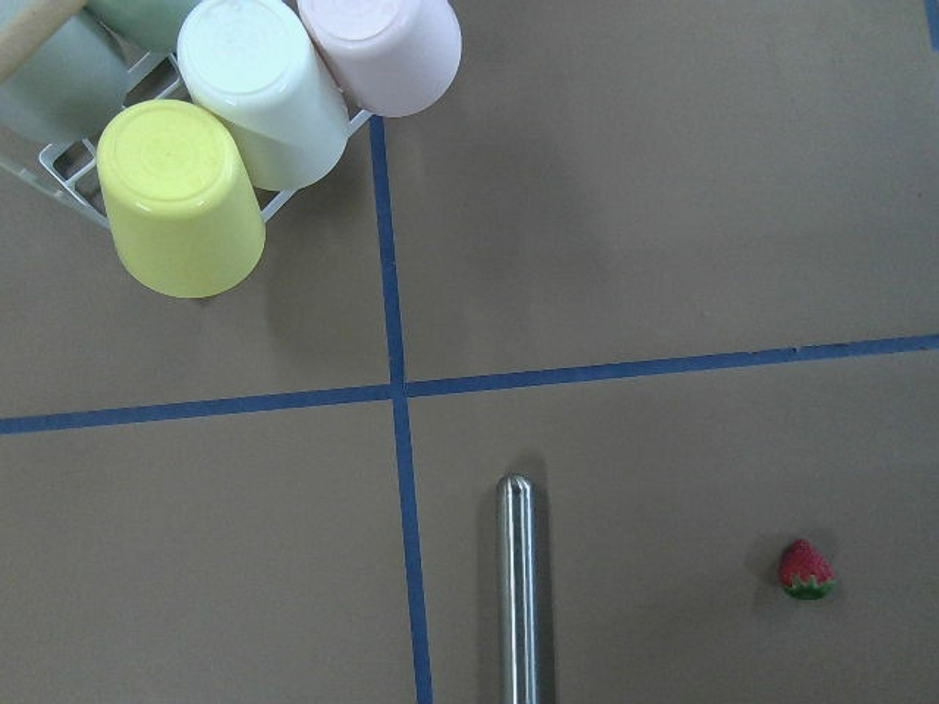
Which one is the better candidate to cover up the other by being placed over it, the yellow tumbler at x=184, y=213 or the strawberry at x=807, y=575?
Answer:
the yellow tumbler
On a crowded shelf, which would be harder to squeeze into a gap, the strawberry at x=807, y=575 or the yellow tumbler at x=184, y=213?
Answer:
the yellow tumbler
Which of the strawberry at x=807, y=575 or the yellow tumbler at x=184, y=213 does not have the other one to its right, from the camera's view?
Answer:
the strawberry
